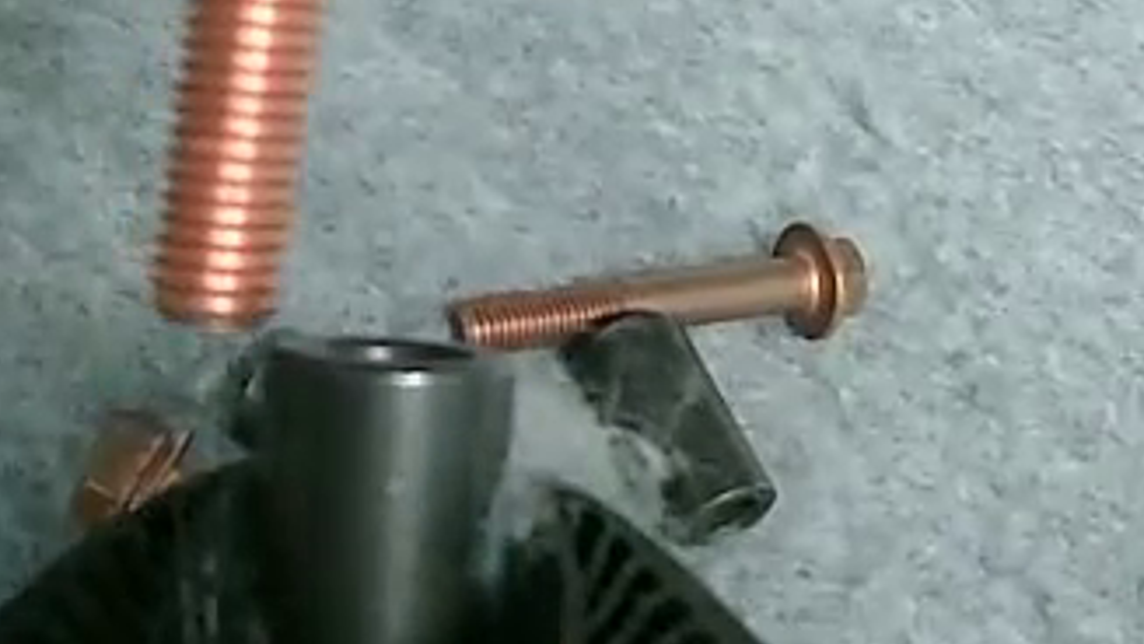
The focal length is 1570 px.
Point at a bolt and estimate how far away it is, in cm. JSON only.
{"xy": [648, 299], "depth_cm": 25.7}
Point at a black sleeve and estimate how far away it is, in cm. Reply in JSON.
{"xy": [369, 411], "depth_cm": 10.7}
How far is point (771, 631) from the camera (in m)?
0.23
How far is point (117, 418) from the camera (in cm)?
22.1
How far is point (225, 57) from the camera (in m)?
0.10
